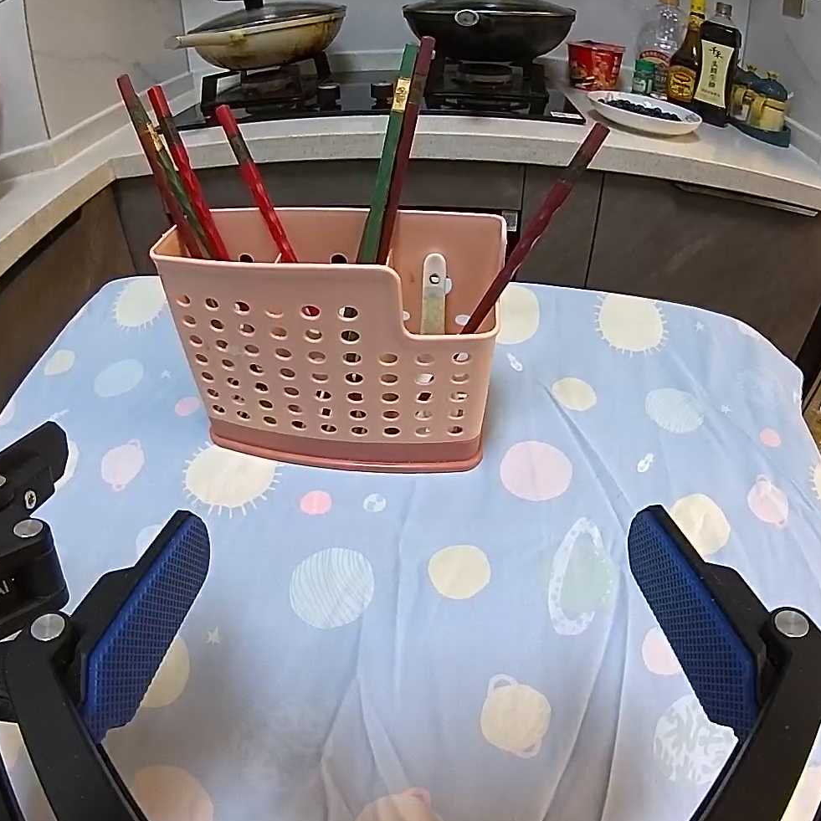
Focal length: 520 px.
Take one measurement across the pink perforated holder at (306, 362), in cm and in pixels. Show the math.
Physical size ≈ 15.8 cm
Edges: (319, 465), (330, 208)
Apparent size = √((330 - 319)² + (465 - 208)²) = 257 px
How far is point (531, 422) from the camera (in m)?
0.351
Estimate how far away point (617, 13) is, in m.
0.955
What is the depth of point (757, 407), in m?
0.359
